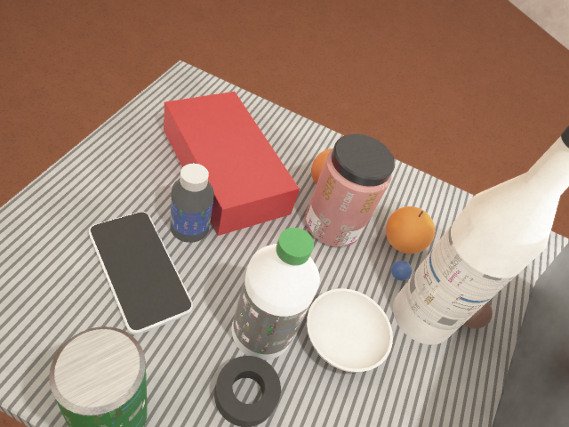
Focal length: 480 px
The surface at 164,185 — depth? 0.625 m
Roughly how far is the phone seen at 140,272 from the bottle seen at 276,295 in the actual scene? 0.192 m
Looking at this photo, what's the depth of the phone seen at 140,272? 0.529 m
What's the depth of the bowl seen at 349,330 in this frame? 0.543 m
